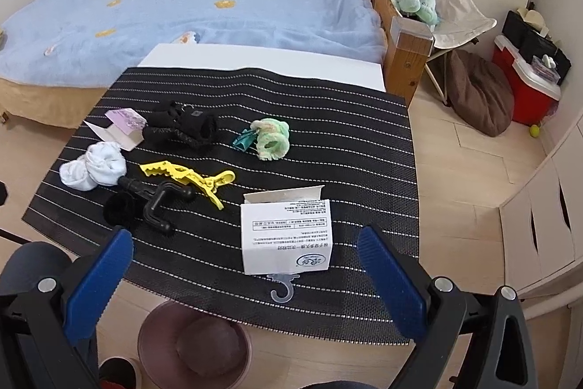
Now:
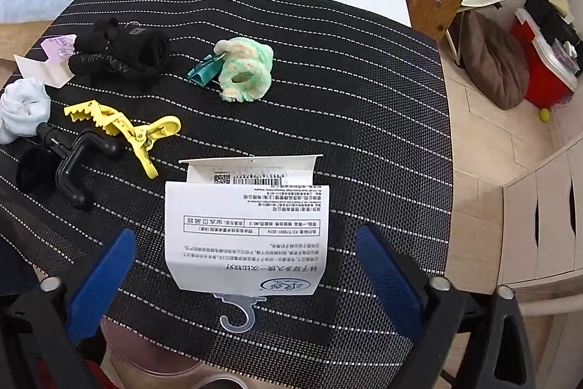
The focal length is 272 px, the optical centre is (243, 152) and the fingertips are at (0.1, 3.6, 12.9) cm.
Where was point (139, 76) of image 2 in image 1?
[198, 145]
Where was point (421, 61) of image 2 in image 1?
[393, 118]
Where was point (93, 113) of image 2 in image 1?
[168, 170]
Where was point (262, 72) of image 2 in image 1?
[283, 140]
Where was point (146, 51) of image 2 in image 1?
[204, 128]
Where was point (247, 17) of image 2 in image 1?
[266, 99]
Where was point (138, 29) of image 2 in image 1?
[197, 112]
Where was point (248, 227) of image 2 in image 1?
[288, 224]
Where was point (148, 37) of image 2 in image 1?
[206, 118]
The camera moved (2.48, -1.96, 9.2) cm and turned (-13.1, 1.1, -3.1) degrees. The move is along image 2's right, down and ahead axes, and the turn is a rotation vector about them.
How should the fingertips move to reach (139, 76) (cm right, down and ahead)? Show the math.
In image 1: (198, 145)
Lens distortion: too large to triangulate
Depth by eye ≈ 17.4 cm
Right of the camera ≈ -7.2 cm
Down from the camera ≈ -5.3 cm
From the fingertips = (right, down, depth) - fingertips = (-7.2, -5.3, 17.4) - (0.1, 3.6, 12.9) = (-7.3, -8.9, 4.5) cm
Between the fingers? no
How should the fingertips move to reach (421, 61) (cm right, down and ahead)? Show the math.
In image 1: (393, 118)
Lens distortion: too large to triangulate
Depth by eye ≈ 19.1 cm
Right of the camera ≈ 15.7 cm
Down from the camera ≈ -8.0 cm
From the fingertips = (right, down, depth) - fingertips = (15.7, -8.0, 19.1) - (0.1, 3.6, 12.9) = (15.6, -11.6, 6.2) cm
Between the fingers? no
